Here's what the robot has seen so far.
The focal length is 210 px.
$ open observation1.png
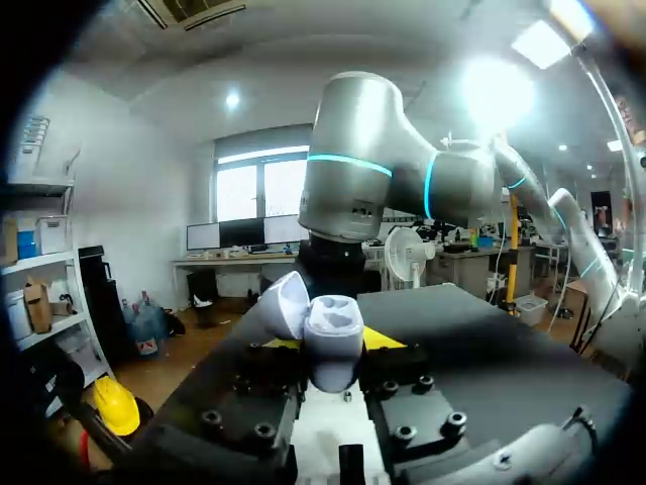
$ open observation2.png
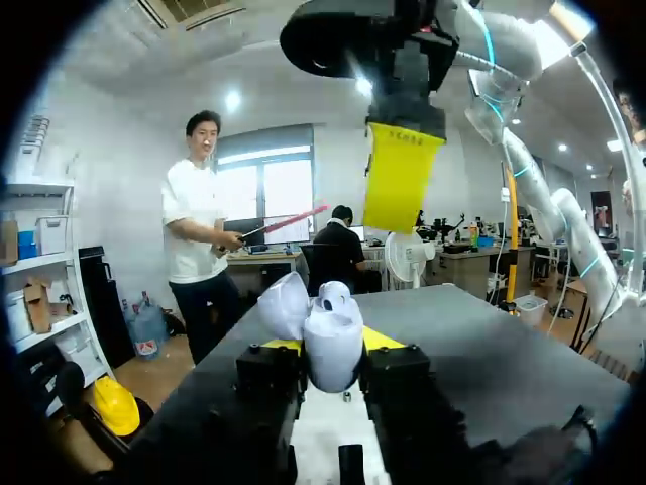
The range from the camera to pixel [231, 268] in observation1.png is 2.79 m.
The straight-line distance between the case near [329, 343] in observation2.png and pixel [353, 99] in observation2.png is 3.13 m.
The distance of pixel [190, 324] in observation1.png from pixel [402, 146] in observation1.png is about 2.63 m.
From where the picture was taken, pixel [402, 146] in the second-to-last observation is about 0.20 m away.
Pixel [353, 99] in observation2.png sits 2.41 m from the camera.
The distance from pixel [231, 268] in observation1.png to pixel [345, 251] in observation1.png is 2.97 m.
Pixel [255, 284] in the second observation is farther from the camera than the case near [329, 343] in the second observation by 2.71 m.
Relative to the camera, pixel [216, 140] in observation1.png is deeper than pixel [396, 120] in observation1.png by 2.55 m.
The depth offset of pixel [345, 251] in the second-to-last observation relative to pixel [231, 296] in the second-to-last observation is -2.63 m.
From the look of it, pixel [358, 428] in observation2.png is 0.17 m from the camera.
